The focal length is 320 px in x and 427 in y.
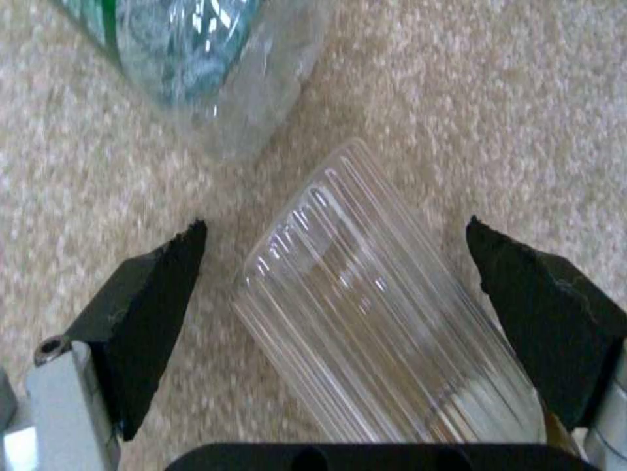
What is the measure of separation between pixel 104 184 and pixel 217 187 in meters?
0.05

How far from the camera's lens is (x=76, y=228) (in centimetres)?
13.5

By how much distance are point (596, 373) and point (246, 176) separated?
12.6 cm

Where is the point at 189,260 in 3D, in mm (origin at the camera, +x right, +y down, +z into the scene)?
(-45, 7, 116)

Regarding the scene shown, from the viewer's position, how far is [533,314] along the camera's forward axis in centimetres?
9.2

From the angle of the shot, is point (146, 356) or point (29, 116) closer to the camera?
point (146, 356)

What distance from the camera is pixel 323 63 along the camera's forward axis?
0.15 metres

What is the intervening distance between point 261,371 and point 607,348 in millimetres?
114

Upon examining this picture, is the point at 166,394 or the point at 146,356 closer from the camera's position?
the point at 146,356

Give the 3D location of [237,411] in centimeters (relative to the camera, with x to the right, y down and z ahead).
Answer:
(-3.3, 5.7, 13.7)

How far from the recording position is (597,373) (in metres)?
0.07

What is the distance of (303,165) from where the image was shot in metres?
0.15

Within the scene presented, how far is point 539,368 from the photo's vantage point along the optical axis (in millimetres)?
89

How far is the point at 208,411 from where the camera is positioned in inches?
5.36

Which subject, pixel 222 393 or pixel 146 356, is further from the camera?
pixel 222 393

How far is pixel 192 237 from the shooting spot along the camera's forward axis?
123 millimetres

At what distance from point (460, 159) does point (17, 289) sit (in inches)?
7.89
